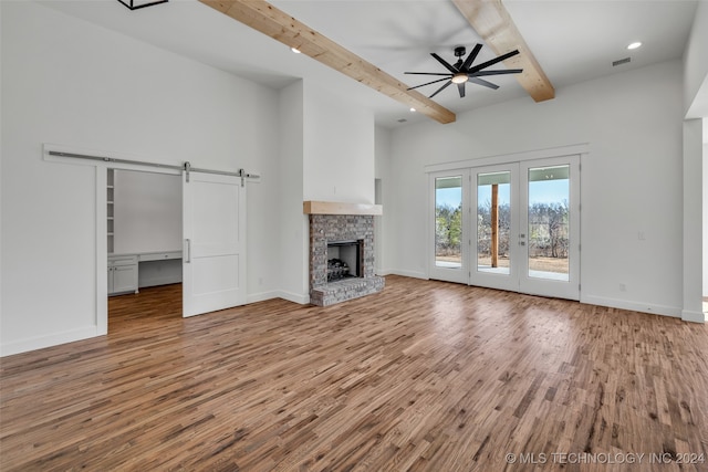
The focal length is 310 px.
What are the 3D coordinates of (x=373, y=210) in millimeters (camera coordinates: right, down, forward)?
(384, -505, 6227)

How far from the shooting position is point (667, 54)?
4.34 meters

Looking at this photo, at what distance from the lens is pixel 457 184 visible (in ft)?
22.7

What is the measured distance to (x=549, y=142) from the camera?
18.4ft

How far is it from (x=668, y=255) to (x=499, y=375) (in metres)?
3.85

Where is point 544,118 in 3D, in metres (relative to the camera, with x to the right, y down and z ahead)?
(3.43, -2.11, 5.64)

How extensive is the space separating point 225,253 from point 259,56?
2.96m

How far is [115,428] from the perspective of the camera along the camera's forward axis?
2.08m

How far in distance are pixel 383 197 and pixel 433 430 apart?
20.8ft

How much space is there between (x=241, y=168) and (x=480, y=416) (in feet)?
15.2

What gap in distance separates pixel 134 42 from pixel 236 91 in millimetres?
1396

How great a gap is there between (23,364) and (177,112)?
11.1ft

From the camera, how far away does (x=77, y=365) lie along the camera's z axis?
302cm

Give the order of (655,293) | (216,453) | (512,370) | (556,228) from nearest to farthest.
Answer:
(216,453), (512,370), (655,293), (556,228)

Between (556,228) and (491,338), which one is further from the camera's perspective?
(556,228)

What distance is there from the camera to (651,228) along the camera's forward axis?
15.4 ft

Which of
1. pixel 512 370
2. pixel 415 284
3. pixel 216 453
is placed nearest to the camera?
pixel 216 453

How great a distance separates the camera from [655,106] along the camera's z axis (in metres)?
4.62

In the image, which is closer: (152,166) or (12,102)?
(12,102)

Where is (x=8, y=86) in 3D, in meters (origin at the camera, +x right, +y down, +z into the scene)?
(-3.56, -1.54, 3.23)

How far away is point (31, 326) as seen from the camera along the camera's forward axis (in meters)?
3.37

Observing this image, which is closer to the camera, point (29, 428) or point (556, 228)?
point (29, 428)

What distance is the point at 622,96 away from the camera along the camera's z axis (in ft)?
16.0
